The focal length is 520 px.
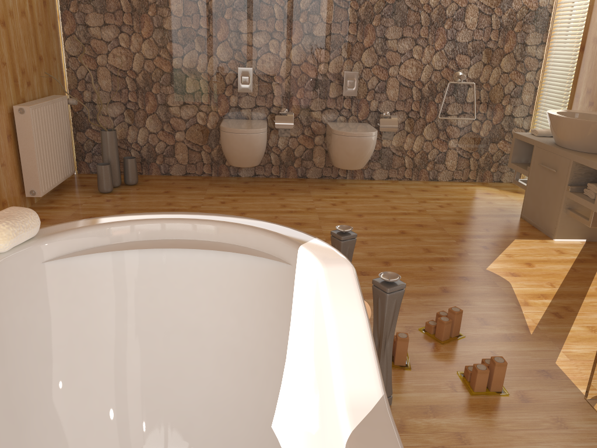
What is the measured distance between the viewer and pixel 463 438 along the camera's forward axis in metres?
1.63

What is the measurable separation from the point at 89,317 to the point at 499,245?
8.61ft

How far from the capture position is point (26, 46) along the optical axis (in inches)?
138

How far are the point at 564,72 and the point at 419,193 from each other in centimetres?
150

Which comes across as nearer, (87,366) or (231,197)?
(87,366)

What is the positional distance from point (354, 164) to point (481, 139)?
1270 millimetres

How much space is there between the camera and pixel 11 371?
1.16 metres

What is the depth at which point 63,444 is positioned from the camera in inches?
50.8

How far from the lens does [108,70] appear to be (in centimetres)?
418

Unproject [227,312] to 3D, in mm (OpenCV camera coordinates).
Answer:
(-196, 244, 1428)

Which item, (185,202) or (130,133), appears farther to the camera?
(130,133)

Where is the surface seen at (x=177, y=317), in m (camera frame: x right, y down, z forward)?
(-0.34, 0.26, 1.45)

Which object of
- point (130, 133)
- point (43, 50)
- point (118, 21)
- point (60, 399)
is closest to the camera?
point (60, 399)

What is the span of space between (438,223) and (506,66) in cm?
175

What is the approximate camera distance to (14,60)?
3.34m

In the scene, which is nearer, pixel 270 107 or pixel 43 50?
pixel 43 50

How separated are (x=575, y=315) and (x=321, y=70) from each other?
276 cm

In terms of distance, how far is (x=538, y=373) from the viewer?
198cm

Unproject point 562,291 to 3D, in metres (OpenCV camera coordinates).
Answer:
(1.36, 0.35, 2.66)

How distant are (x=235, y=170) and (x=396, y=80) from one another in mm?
1573

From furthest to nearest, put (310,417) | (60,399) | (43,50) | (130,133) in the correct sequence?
(130,133) > (43,50) > (60,399) > (310,417)

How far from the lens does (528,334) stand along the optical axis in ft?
7.36

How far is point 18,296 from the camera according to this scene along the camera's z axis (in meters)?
1.18
